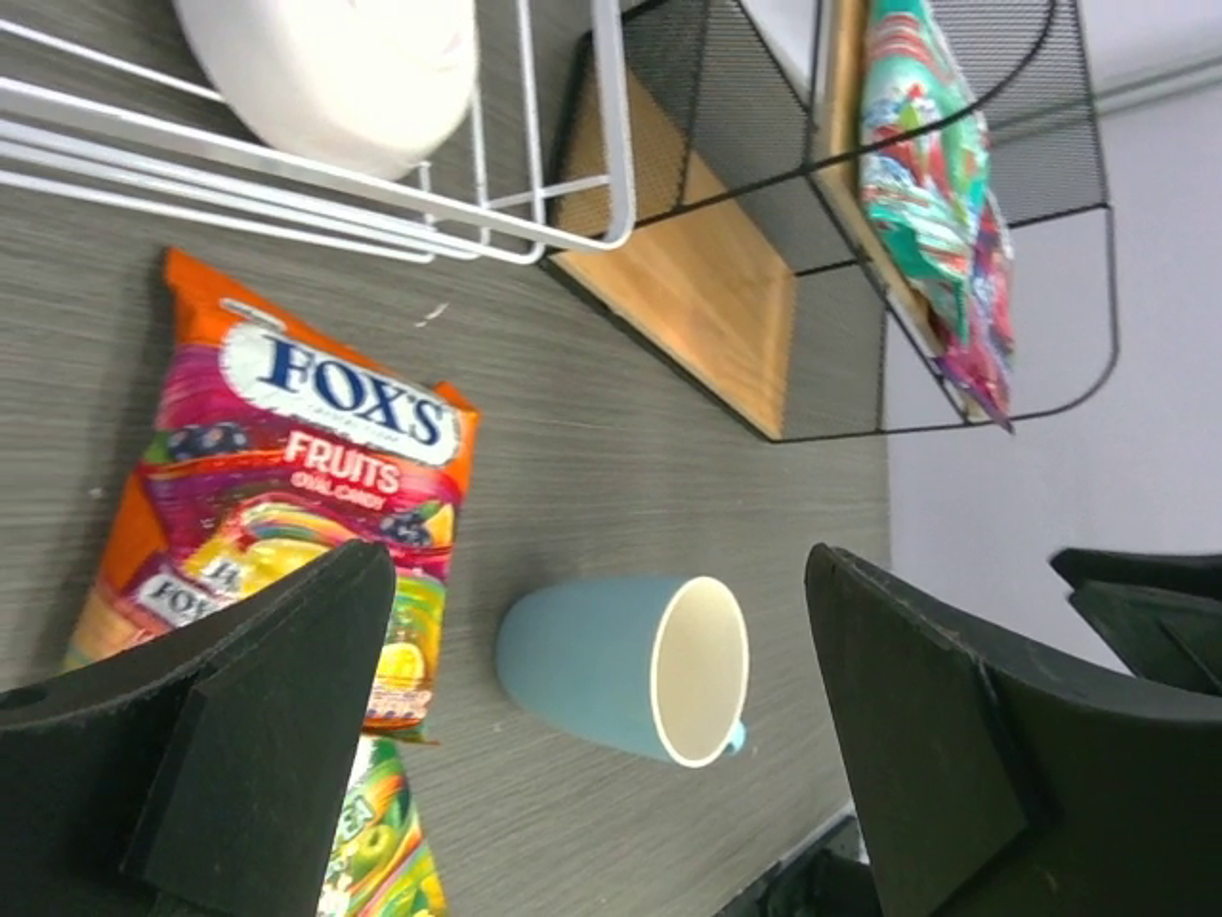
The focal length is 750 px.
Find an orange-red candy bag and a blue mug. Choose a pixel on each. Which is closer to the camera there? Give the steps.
Orange-red candy bag: pixel (291, 449), depth ≈ 25.2 cm
Blue mug: pixel (634, 663), depth ≈ 30.5 cm
Depths: 25.2 < 30.5
Closer: orange-red candy bag
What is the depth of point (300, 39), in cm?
23.1
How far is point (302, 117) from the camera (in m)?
0.248
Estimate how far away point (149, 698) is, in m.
0.071
